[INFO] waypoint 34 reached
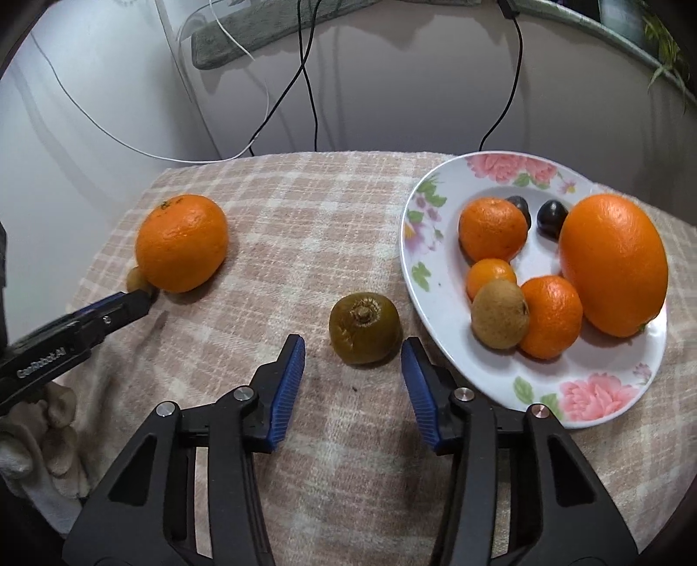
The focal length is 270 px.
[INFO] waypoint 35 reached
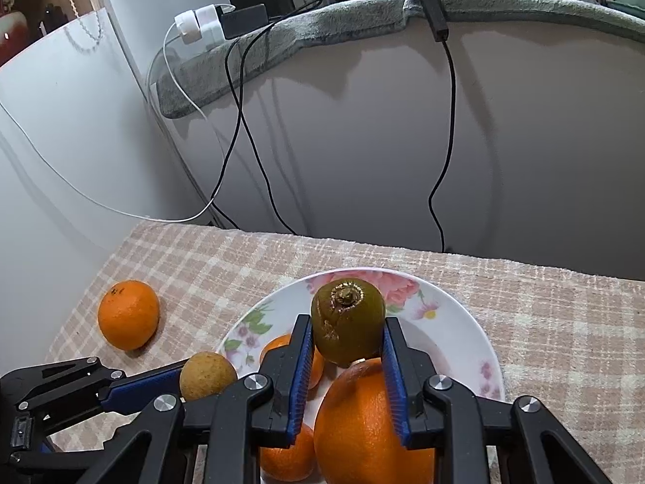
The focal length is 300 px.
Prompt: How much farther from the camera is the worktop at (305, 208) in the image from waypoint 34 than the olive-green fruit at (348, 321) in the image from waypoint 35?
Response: 3.7 in

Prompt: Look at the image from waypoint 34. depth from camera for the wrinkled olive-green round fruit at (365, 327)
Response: 4.2 in

